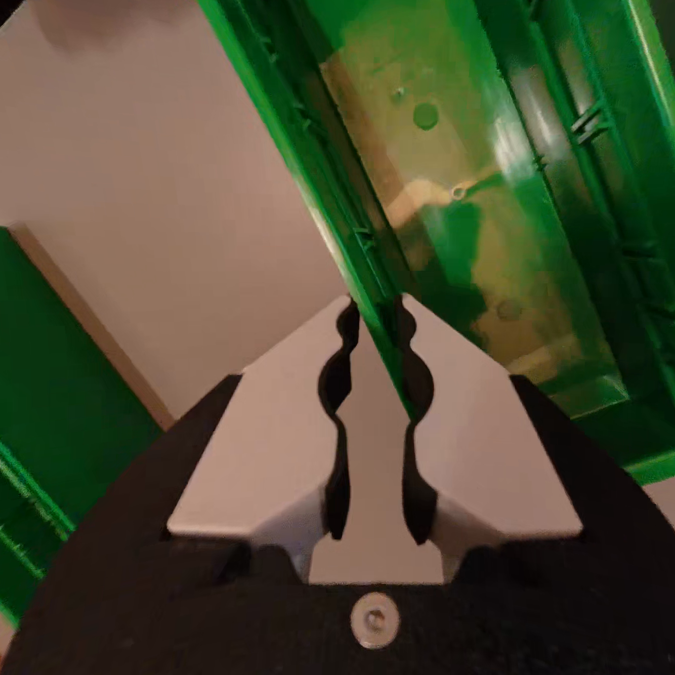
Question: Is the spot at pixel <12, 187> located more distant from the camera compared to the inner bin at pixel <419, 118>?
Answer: yes

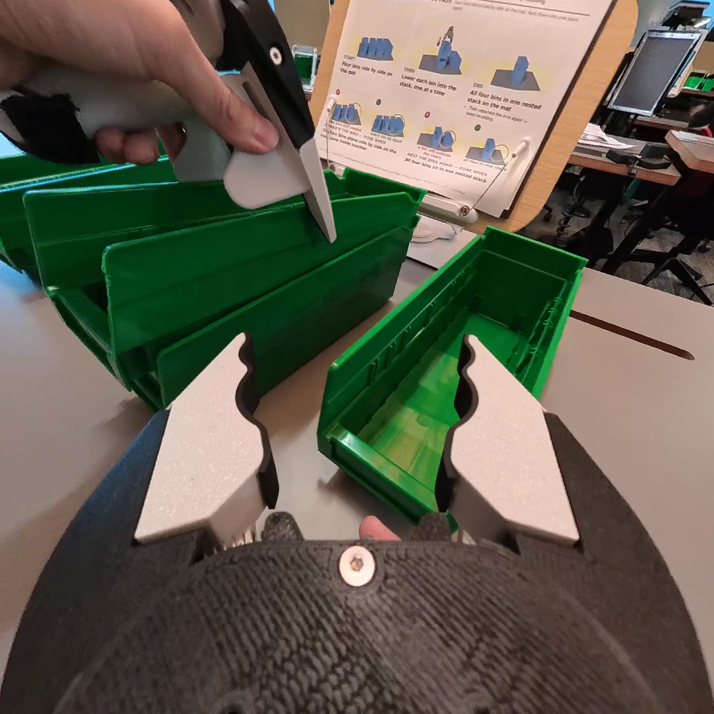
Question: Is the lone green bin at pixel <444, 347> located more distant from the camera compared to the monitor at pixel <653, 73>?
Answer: no

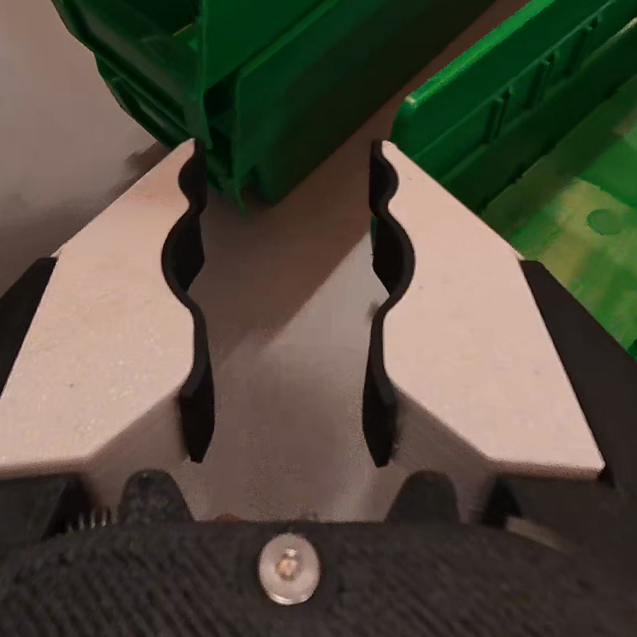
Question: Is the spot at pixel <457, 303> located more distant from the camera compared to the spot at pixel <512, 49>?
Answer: no

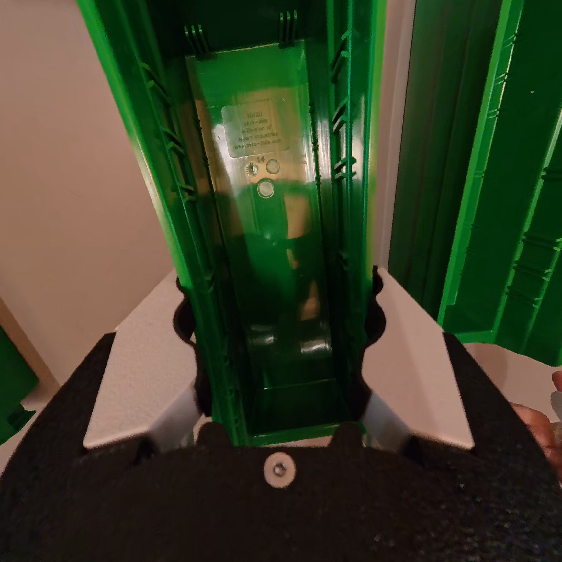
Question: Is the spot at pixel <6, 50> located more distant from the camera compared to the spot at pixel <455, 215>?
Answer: yes

